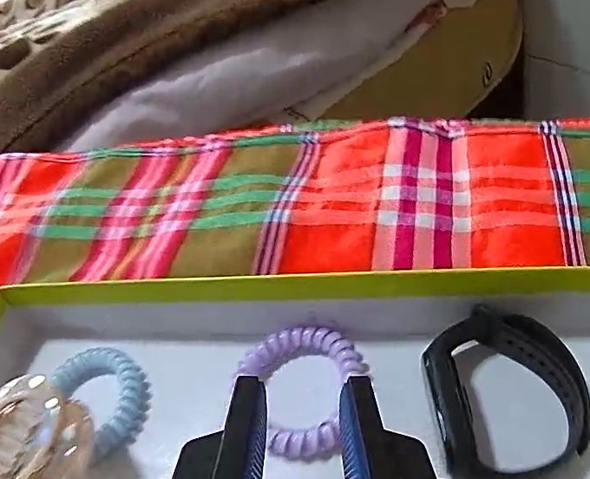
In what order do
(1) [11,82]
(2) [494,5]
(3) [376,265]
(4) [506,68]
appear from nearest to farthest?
1. (3) [376,265]
2. (1) [11,82]
3. (2) [494,5]
4. (4) [506,68]

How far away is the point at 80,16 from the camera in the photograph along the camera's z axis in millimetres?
708

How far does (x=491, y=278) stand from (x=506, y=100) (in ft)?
2.528

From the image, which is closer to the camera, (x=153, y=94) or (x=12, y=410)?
(x=12, y=410)

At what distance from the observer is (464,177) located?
24.7cm

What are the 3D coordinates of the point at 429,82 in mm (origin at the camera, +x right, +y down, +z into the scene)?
(177, -210, 675)

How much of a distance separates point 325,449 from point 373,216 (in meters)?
0.108

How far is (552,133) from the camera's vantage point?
0.259m

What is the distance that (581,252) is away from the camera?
205 mm

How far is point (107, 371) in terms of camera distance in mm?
218

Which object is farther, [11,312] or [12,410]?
[11,312]

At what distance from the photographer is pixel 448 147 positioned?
269 millimetres

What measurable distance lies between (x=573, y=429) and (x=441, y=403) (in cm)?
4.6

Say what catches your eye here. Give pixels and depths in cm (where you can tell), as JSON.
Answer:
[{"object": "purple tie", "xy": [303, 389]}, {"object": "wristband", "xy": [509, 399], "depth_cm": 17.2}]

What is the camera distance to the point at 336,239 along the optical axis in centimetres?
23.5

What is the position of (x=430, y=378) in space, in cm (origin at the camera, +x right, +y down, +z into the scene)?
(4.5, 4.6, 16.9)

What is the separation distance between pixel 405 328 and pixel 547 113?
2.458ft

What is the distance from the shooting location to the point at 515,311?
0.180 m
